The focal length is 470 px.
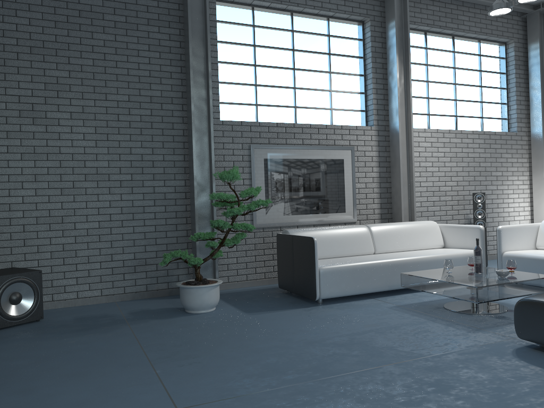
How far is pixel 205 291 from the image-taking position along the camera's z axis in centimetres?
433

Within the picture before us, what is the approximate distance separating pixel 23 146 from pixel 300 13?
376cm

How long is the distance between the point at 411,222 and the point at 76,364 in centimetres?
418

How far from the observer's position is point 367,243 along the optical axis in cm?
543

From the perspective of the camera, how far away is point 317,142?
6.10m

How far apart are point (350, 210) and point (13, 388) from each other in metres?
4.49

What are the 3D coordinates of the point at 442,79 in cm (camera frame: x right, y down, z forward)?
(262, -191, 723)

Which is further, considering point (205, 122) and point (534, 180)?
point (534, 180)

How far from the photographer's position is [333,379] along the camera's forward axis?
8.67 feet

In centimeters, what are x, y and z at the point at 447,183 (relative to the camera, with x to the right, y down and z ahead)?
(260, -31, 698)

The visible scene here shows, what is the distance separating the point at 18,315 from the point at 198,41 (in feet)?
10.9

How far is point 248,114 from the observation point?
19.4 feet

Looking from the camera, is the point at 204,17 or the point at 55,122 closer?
the point at 55,122

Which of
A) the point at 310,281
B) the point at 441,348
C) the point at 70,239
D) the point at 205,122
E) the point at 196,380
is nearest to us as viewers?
the point at 196,380

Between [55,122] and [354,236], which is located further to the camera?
[354,236]

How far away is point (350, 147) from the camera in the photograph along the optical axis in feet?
20.6

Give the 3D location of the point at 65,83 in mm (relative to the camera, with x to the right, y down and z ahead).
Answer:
(-2147, -1249, 4889)

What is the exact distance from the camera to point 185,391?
2544mm

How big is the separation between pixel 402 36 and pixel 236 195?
3.69 m

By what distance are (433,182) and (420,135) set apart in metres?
0.71

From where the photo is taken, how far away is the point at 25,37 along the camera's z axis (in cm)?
474

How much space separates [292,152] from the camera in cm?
593

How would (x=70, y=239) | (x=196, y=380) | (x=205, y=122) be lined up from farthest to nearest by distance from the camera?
1. (x=205, y=122)
2. (x=70, y=239)
3. (x=196, y=380)
